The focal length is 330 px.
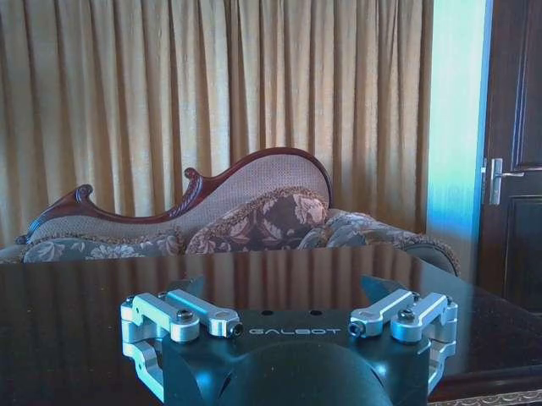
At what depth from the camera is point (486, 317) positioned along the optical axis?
0.412 m

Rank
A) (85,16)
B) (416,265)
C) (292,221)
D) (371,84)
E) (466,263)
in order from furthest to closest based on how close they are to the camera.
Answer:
(371,84)
(85,16)
(466,263)
(292,221)
(416,265)

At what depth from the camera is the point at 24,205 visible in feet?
7.307

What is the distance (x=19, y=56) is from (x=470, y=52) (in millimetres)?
2703

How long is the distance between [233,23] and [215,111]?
62.4 cm

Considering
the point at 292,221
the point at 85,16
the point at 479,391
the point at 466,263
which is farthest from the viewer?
the point at 85,16

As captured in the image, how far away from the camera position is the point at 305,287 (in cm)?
51.9

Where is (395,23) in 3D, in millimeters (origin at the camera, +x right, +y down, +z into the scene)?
(974, -1382, 2495)

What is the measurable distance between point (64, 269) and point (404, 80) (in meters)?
2.647

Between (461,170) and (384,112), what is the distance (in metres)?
0.874

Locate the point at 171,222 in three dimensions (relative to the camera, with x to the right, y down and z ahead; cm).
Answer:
(-52.1, 9.7, 180.3)

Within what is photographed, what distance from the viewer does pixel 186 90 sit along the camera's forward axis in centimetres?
227.3

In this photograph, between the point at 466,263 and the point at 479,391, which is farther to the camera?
the point at 466,263

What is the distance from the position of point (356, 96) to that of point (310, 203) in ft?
4.152

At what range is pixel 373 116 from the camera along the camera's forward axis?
8.303 ft

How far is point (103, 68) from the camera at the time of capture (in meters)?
2.187

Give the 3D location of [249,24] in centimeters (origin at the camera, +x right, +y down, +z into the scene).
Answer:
(-12.6, -127.1, 231.0)

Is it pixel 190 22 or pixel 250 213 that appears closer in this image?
pixel 250 213

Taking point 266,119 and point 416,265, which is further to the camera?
point 266,119

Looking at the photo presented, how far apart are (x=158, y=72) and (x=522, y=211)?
231.9cm

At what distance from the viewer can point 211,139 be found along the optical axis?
233.9 centimetres

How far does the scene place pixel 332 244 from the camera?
48.01 inches

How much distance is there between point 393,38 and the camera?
2.504m
